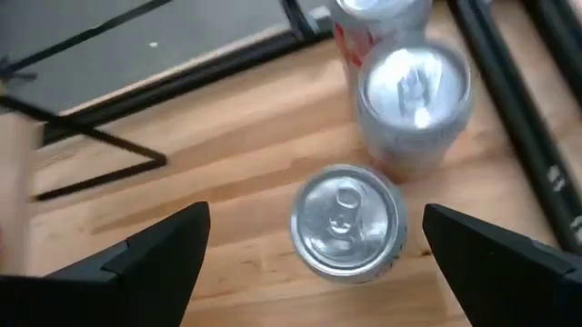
**Question:** How far off is pixel (335, 98) from whoever took this picture? Roughly is fine. Don't use digits.
**Answer:** two hundred ninety-eight millimetres

**Question:** For this image, determine the depth of pixel (446, 122). Roughly is fine. Don't use digits.
**Answer:** one hundred forty-eight millimetres

**Question:** Please tell me the depth of pixel (187, 193) as seen from the camera. Roughly is fine. Don't use digits.
**Answer:** three hundred twenty-one millimetres

**Question:** How far back from the lens is pixel (82, 54)? Roughly is fine. Don't use digits.
**Answer:** one thousand six hundred millimetres

**Question:** Is pixel (178, 128) or pixel (532, 279) the nearer one?
**Answer:** pixel (532, 279)

**Question:** How far does pixel (287, 56) lie from the point of view of this shot? Roughly is fine. Don't use digits.
**Answer:** three hundred twenty-six millimetres

